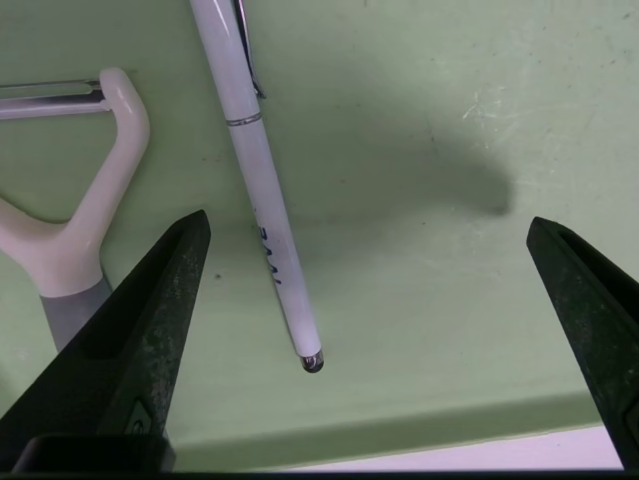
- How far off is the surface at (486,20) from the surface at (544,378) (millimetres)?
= 136
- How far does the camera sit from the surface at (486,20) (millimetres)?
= 107
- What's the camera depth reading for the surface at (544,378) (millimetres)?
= 169
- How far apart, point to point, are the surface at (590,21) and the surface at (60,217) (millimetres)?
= 154
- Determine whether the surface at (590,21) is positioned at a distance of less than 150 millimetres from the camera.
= yes
